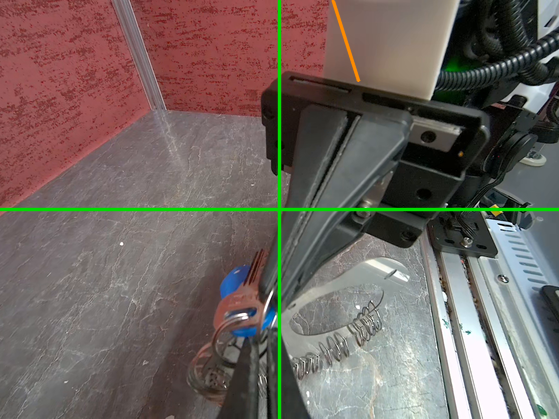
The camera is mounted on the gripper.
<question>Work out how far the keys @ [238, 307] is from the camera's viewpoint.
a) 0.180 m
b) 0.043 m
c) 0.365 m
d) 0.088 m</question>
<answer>d</answer>
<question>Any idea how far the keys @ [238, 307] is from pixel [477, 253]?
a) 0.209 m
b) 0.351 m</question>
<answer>b</answer>
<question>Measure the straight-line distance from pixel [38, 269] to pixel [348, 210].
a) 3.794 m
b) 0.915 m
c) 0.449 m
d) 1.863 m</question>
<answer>c</answer>
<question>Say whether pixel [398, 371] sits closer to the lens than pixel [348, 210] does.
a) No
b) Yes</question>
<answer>a</answer>
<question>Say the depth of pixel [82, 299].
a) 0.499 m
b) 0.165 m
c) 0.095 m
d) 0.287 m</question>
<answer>d</answer>
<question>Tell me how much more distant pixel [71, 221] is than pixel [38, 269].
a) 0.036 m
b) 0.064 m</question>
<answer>b</answer>
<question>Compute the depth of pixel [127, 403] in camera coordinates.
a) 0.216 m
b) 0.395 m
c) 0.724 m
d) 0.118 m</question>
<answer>a</answer>
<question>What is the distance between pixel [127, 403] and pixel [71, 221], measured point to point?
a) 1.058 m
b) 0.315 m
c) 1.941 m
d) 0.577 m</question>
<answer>b</answer>
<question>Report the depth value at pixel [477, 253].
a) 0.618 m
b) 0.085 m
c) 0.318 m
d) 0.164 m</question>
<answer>c</answer>
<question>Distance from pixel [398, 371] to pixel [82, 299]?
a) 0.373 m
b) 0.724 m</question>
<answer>a</answer>
